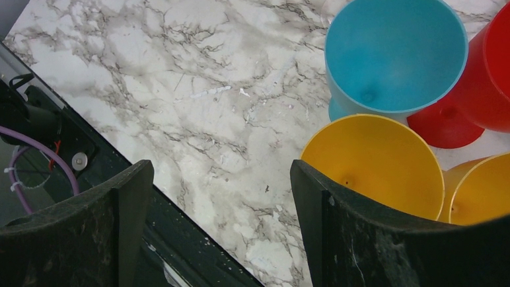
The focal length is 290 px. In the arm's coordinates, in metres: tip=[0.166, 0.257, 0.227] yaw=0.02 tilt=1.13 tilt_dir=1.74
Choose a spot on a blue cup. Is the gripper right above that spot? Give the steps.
Blue cup: pixel (394, 49)
Spot straight below the gripper: (283, 184)
Error right in the image ≈ 0.112 m
Error up in the image ≈ 0.102 m
Image right, in the arm's axes = (cos(yaw), sin(yaw)) = (cos(0.02), sin(0.02)) = (1.000, 0.020)
Image up, in the arm's axes = (-sin(yaw), cos(yaw)) = (-0.020, 1.000)
Move = error right * image right + error up * image up = 0.112 * (1.000, 0.020) + 0.102 * (-0.020, 1.000) = (0.110, 0.104) m
Target = tip + move = (0.166, 0.257) + (0.110, 0.104) = (0.276, 0.361) m
Distance to move = sqrt(0.110^2 + 0.104^2) = 0.151 m
Lined up (within 0.02 m)? 0.151 >= 0.02, so no
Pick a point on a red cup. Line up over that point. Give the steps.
Red cup: pixel (486, 76)
Spot straight below the gripper: (283, 184)
Error right in the image ≈ 0.143 m
Error up in the image ≈ 0.050 m
Image right, in the arm's axes = (cos(yaw), sin(yaw)) = (cos(0.02), sin(0.02)) = (1.000, 0.020)
Image up, in the arm's axes = (-sin(yaw), cos(yaw)) = (-0.020, 1.000)
Move = error right * image right + error up * image up = 0.143 * (1.000, 0.020) + 0.050 * (-0.020, 1.000) = (0.142, 0.053) m
Target = tip + move = (0.166, 0.257) + (0.142, 0.053) = (0.308, 0.310) m
Distance to move = sqrt(0.142^2 + 0.053^2) = 0.152 m
Lined up before moving (within 0.02 m)? 0.152 >= 0.02, so no
